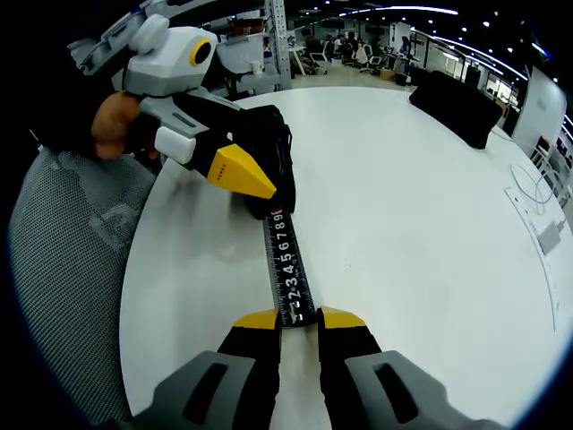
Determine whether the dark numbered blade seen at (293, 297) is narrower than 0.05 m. yes
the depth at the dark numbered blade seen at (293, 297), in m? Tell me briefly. 0.117 m or so.
